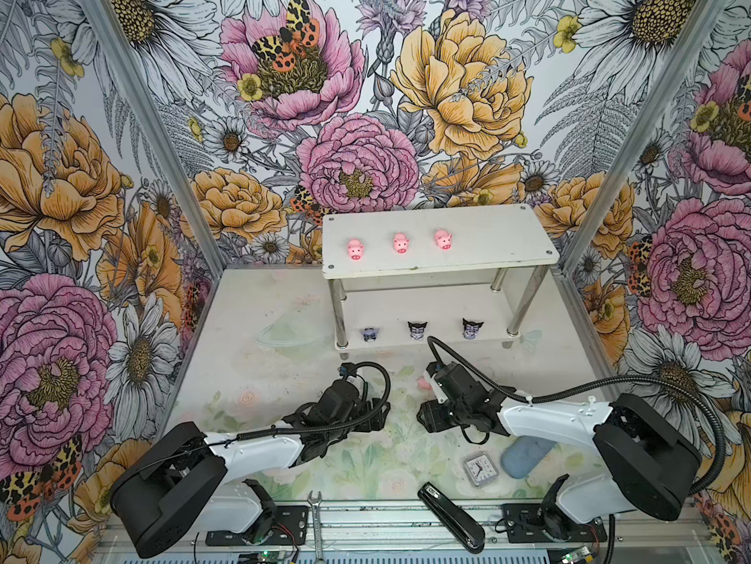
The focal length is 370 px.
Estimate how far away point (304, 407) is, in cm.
70.1
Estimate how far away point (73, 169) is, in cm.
66.8
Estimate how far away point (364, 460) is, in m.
0.84
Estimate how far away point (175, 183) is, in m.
0.98
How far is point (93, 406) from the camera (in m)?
0.71
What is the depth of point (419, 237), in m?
0.80
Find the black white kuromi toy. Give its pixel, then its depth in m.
(417, 329), 0.938 m
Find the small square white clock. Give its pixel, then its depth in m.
(482, 470), 0.806 m
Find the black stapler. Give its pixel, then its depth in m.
(459, 524), 0.706 m
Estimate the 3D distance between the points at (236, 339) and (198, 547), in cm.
49.7
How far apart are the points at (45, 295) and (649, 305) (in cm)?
127.4
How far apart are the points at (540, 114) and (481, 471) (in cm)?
85.5
